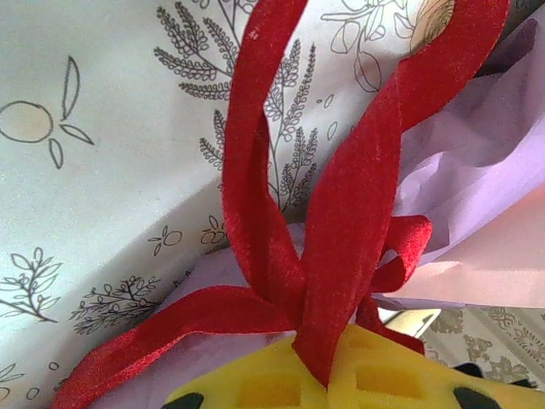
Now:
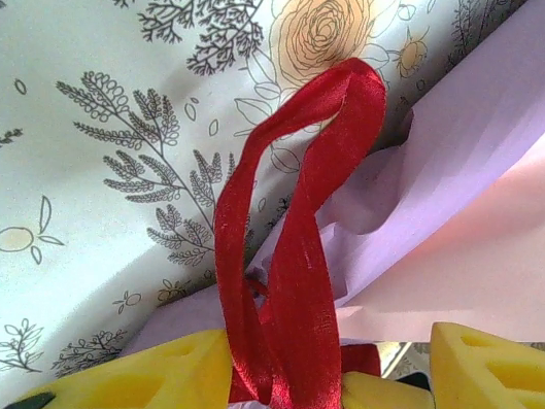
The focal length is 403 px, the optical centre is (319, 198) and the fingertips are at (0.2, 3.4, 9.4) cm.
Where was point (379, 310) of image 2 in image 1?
[480, 267]
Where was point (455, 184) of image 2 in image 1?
out of view
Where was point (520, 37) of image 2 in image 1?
out of view
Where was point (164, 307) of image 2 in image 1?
[210, 255]
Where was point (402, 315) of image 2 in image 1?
[509, 275]
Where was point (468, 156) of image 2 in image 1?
out of view
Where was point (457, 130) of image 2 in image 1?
out of view
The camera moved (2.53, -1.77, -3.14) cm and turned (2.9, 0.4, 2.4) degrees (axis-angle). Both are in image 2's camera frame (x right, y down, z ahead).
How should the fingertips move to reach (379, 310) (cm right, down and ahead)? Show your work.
Same point in image 1: (480, 267)
Lens distortion: small
Without the rotation = (480, 267) rotated by (-2.9, -0.4, -2.4) degrees = (481, 281)
Parallax in x = 481 - 379 = 102 px
Pixels from centre = 481 - 319 = 162 px
Depth = (focal length · move right - pixels from centre · move ahead) / parallax = (403 · 2.53 - 162 · (-3.14)) / 102 = (1019.59 - (-508.68)) / 102 = 1528.27 / 102 = 15.0 cm
Right of the camera = (x - centre x) · depth / focal length = (379 - 319) · 15.0 / 403 = 2.2 cm
Down from the camera = (y - centre y) · depth / focal length = (310 - 198) · 15.0 / 403 = 4.2 cm
Offset = (right, down, depth) - fingertips = (2.2, 4.2, 15.0) - (0.2, 3.4, 9.4) = (2.0, 0.8, 5.6) cm
Between the fingers? no
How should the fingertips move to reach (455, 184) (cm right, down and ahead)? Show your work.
Same point in image 1: out of view, so can't triangulate
Estimated depth ≈ 13.7 cm
Right of the camera = (x - centre x) · depth / focal length = (455 - 319) · 13.7 / 403 = 4.6 cm
Down from the camera = (y - centre y) · depth / focal length = (184 - 198) · 13.7 / 403 = -0.5 cm
Offset = (right, down, depth) - fingertips = (4.6, -0.5, 13.7) - (0.2, 3.4, 9.4) = (4.4, -3.9, 4.3) cm
Between the fingers? no
